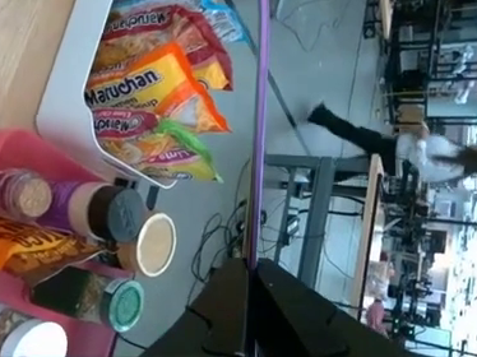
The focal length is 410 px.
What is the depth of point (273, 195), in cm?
310.6
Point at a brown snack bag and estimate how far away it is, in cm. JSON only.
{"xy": [19, 247], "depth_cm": 27.9}
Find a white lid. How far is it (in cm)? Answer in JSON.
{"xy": [36, 341], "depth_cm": 26.7}
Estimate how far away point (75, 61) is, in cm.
36.8
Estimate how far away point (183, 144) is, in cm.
36.2
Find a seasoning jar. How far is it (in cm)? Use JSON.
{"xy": [17, 195], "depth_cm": 30.9}
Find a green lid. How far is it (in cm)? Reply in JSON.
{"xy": [126, 296], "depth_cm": 35.0}
